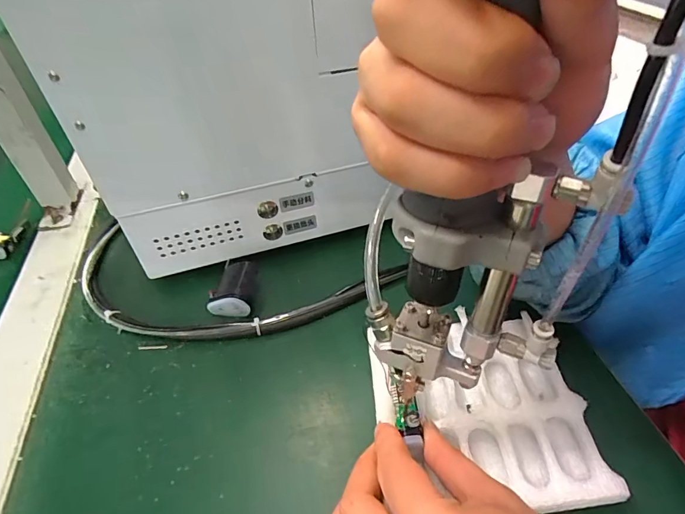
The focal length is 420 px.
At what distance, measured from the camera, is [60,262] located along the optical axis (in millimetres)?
414

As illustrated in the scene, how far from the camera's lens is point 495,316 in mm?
171

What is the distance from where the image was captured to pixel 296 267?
38.4 centimetres

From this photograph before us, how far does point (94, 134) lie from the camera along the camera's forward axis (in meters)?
0.28

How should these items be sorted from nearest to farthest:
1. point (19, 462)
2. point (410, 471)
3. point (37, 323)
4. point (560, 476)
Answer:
point (410, 471) < point (560, 476) < point (19, 462) < point (37, 323)

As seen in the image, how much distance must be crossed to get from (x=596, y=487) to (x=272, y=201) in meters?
0.29

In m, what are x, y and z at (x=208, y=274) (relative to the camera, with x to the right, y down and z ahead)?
(-0.123, 0.016, 0.392)

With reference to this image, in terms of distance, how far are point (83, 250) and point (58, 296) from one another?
0.215 feet

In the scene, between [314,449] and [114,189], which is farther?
[114,189]

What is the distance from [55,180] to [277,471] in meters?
0.38

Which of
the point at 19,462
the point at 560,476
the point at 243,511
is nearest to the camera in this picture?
the point at 560,476

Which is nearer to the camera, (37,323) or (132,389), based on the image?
(132,389)

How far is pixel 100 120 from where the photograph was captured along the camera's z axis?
0.28 m

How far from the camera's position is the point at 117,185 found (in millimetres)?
306

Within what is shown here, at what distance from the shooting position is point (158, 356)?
0.33 m

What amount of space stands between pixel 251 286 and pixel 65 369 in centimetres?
14.9

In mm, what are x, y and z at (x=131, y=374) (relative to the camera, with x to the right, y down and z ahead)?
(-156, 87, 318)

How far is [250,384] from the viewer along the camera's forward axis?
305mm

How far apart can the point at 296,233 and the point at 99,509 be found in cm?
23.8

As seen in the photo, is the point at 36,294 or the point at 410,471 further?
the point at 36,294

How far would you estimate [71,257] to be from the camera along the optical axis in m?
0.42

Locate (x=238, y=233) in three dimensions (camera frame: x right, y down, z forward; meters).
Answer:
(-0.089, -0.020, 0.368)

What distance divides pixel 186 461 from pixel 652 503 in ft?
0.92
